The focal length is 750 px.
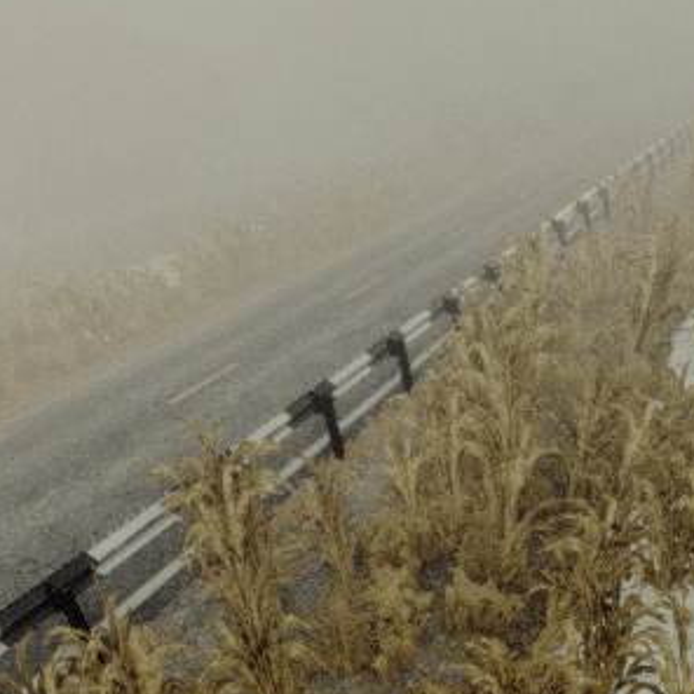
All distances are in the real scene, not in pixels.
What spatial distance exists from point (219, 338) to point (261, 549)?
34.3ft

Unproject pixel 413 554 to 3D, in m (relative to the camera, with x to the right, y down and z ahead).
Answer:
(0.62, 1.92, 6.65)

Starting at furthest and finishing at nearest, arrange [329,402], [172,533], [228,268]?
[228,268] → [329,402] → [172,533]

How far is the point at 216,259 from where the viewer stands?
23.8m

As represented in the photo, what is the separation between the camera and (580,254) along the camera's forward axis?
1284 cm

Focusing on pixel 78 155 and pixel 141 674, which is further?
pixel 78 155

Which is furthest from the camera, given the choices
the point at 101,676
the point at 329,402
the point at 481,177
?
the point at 481,177

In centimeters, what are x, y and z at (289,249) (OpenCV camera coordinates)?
(-195, -324, 2734)

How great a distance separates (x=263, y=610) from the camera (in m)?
6.16

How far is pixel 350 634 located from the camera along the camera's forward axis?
5511mm

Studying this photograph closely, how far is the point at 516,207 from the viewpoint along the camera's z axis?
2441 centimetres

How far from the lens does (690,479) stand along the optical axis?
5.70 meters

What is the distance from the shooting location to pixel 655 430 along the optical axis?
6.42 m

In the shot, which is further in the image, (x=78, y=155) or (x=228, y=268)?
(x=78, y=155)

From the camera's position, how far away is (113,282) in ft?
68.5

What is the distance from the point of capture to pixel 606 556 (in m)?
5.19

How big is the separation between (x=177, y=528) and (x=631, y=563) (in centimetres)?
508

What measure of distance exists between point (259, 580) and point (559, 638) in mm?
2493

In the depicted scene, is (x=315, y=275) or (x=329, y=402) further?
(x=315, y=275)
